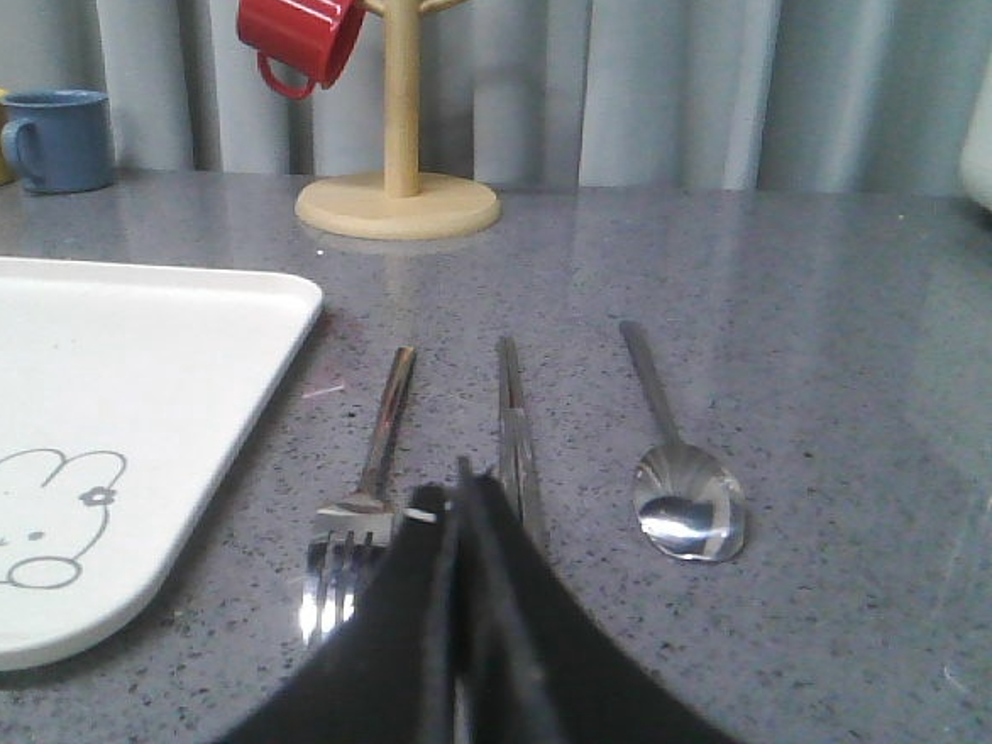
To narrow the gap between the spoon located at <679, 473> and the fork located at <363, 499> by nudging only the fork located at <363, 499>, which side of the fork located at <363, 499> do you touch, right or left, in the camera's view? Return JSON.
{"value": "left"}
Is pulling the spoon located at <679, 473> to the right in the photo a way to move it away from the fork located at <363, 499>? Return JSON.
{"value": "yes"}
